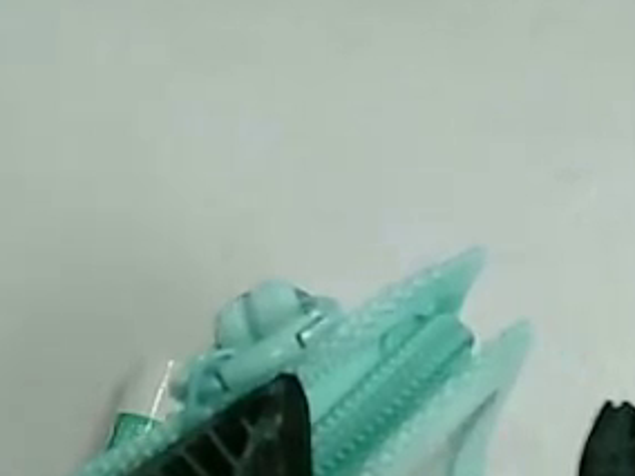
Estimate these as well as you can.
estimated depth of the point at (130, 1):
13 inches
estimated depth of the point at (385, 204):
12 inches
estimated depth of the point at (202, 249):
12 inches
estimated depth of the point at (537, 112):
12 inches
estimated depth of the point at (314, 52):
12 inches
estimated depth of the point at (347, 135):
12 inches
